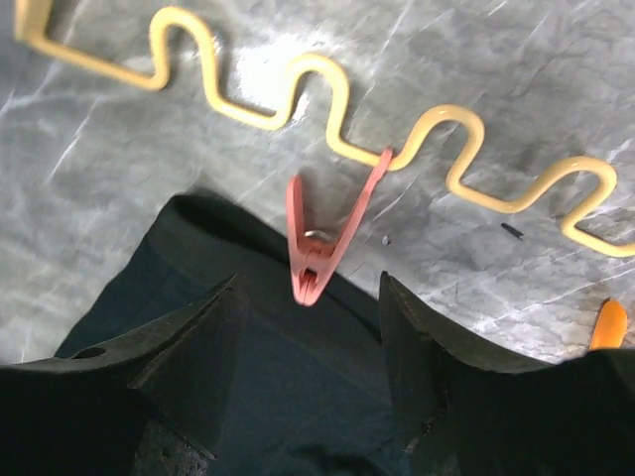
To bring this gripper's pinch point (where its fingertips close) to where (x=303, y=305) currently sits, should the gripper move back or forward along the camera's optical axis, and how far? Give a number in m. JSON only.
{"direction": "forward", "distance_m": 0.044}

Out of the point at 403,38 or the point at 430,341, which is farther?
the point at 403,38

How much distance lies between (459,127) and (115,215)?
0.535 ft

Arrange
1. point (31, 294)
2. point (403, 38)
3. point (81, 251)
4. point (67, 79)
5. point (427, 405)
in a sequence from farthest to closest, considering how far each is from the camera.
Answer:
point (31, 294) → point (81, 251) → point (67, 79) → point (403, 38) → point (427, 405)

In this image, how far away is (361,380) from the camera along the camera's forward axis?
214mm

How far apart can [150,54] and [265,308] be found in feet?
0.404

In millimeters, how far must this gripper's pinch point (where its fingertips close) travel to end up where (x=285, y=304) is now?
50

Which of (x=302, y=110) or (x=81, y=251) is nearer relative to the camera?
(x=302, y=110)

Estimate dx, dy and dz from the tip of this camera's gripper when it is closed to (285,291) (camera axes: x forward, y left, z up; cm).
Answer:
(4.1, 1.4, -0.8)

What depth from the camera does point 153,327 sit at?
94 mm

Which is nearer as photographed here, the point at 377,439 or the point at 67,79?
the point at 67,79

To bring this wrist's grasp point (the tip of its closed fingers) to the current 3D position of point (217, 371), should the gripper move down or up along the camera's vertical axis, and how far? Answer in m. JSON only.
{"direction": "down", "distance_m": 0.020}

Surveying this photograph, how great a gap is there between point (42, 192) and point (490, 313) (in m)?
0.226

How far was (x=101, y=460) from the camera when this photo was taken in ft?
0.199

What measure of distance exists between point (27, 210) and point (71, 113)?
0.228 ft

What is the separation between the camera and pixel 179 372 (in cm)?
8.4

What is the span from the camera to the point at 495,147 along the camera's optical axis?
0.143 metres

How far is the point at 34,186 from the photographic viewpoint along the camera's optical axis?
0.190m

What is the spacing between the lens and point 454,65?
0.431 ft

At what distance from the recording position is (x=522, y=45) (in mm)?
125

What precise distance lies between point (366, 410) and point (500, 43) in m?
0.197

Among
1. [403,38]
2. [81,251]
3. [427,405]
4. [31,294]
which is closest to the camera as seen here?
[427,405]

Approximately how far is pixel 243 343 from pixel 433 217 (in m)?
0.126

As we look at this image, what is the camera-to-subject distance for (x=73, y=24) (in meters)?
0.145

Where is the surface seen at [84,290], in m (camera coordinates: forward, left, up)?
(0.225, 0.140, -0.031)

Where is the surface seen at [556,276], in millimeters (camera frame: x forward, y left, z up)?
(167, -100, -17)

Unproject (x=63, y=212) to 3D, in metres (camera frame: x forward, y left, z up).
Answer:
(0.196, 0.133, 0.012)
